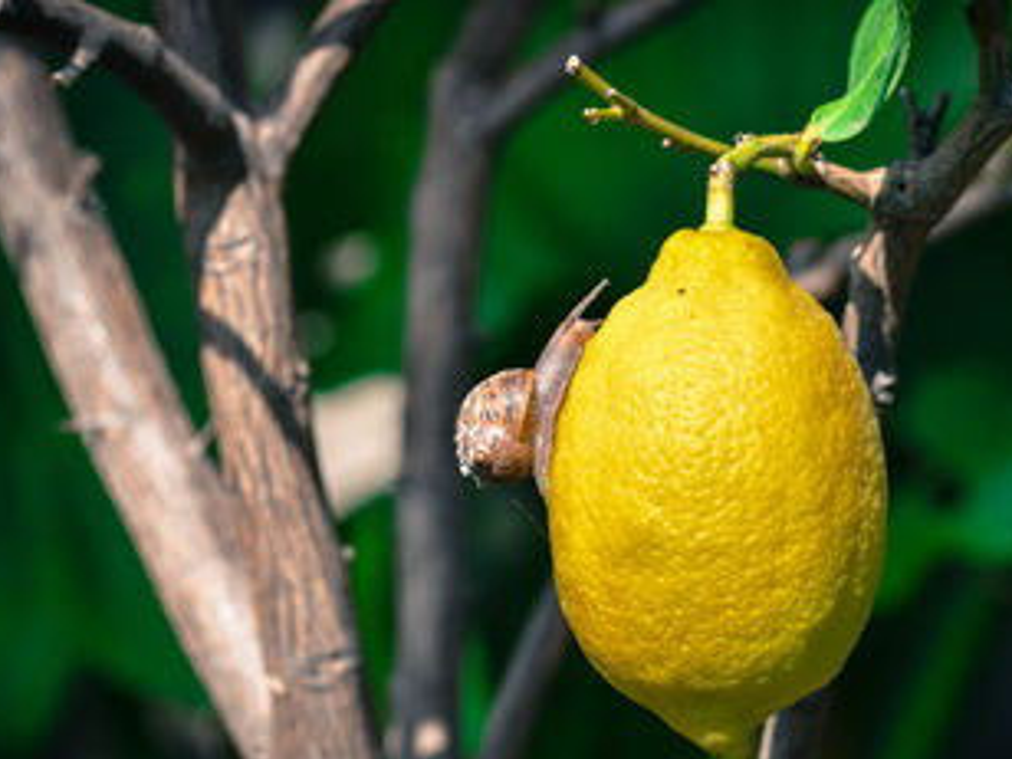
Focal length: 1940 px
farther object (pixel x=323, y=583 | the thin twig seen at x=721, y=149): Pixel x=323, y=583
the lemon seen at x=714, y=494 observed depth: 336 mm
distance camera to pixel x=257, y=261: 469 mm
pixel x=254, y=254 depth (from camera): 469 mm
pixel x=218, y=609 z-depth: 501 mm
